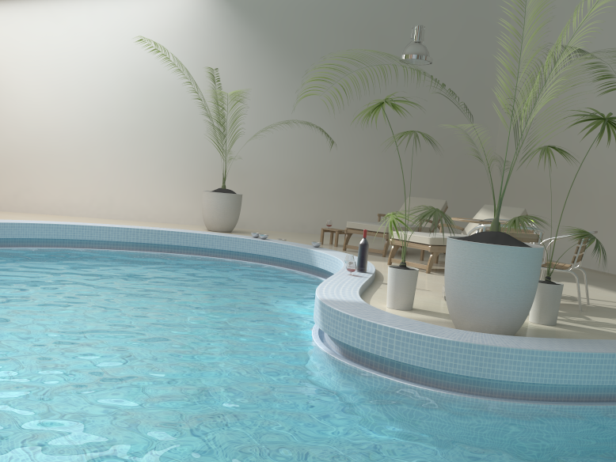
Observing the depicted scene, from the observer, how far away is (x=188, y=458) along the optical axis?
9.57 feet

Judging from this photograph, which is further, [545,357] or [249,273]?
[249,273]

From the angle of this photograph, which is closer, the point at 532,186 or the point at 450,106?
the point at 532,186

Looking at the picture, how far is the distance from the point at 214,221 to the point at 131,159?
1.99 metres

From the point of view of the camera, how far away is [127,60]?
39.6 ft

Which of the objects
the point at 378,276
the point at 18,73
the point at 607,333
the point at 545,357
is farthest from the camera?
the point at 18,73

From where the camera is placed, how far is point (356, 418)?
11.8 ft

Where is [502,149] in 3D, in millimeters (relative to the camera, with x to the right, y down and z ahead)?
(3769, -1572, 13539)

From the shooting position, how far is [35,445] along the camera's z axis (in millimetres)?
2931

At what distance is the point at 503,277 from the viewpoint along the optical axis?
4505mm

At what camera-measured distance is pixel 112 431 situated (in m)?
3.15

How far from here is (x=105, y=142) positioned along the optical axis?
12111 millimetres

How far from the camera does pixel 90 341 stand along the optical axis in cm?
474

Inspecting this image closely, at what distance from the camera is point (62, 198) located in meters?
12.0

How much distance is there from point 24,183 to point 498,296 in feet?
31.2

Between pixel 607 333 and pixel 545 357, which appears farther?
pixel 607 333

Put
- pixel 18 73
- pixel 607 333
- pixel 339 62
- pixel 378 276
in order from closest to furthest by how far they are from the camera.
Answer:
1. pixel 607 333
2. pixel 378 276
3. pixel 18 73
4. pixel 339 62

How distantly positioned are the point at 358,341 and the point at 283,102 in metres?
8.72

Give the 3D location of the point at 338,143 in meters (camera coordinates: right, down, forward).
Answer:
(0.57, -1.61, 13.04)

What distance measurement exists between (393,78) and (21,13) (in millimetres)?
6427

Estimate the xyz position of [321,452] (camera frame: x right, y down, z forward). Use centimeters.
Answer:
(6, 99, 310)

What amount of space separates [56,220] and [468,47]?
26.5ft

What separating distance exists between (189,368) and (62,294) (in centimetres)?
253
